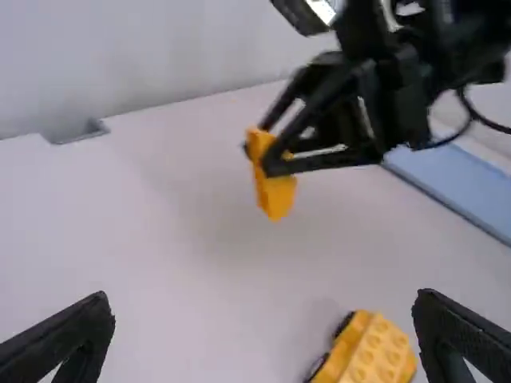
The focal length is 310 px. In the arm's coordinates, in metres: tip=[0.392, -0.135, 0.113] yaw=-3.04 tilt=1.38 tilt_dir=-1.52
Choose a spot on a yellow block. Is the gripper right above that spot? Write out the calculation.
Yellow block: pixel (273, 182)
Where the gripper would land: below the image
Error right in the image ~ 0.016 m
Error up in the image ~ 0.119 m
Image right, in the arm's axes = (cos(yaw), sin(yaw)) = (cos(-3.04), sin(-3.04)) = (-0.995, -0.101)
Image up, in the arm's axes = (-sin(yaw), cos(yaw)) = (0.101, -0.995)
Move = error right * image right + error up * image up = 0.016 * (-0.995, -0.101) + 0.119 * (0.101, -0.995) = (-0.004, -0.120) m
Target = tip + move = (0.392, -0.135) + (-0.004, -0.120) = (0.388, -0.255) m
Distance to move = sqrt((-0.004)**2 + (-0.120)**2) = 0.120 m
Lined up (within 0.02 m)? 0.120 >= 0.02, so no
